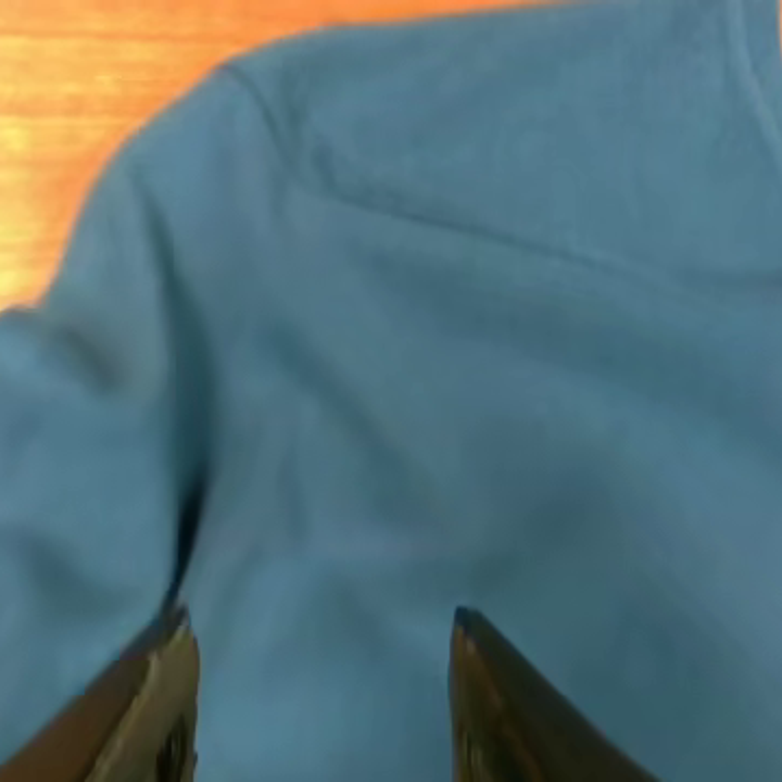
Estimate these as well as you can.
the blue fabric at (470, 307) offset left or right of the gripper:
Right: 1.7 inches
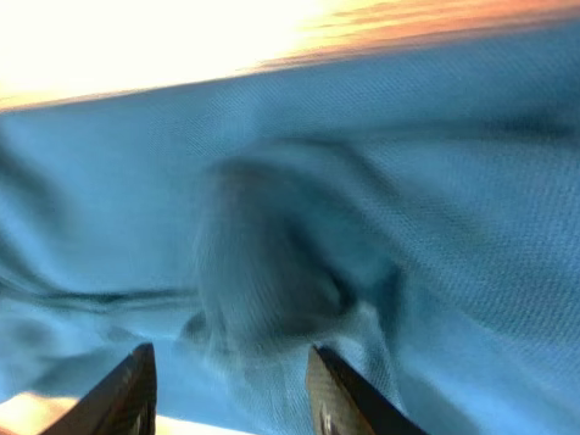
the blue fabric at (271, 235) offset left or right of the gripper:
Right: 0.4 inches
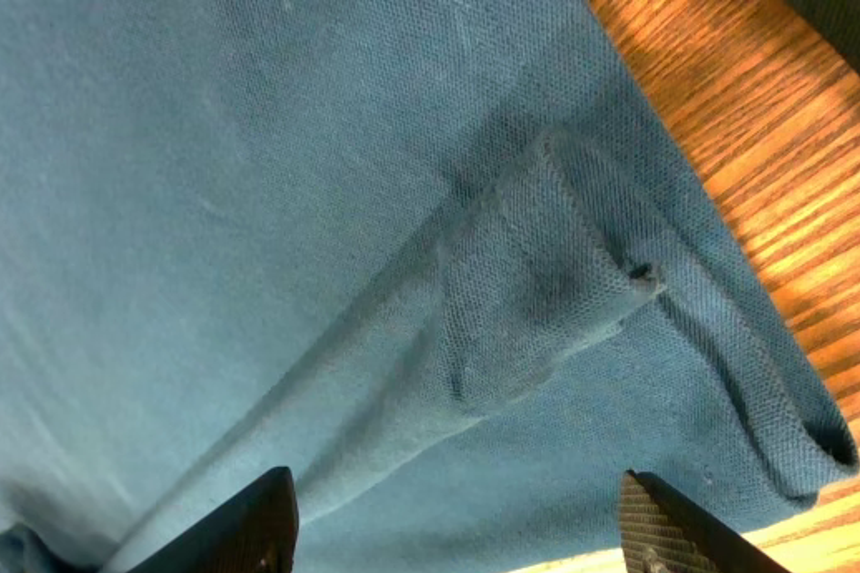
the blue fabric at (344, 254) offset left or right of the gripper:
Left: 1.6 inches
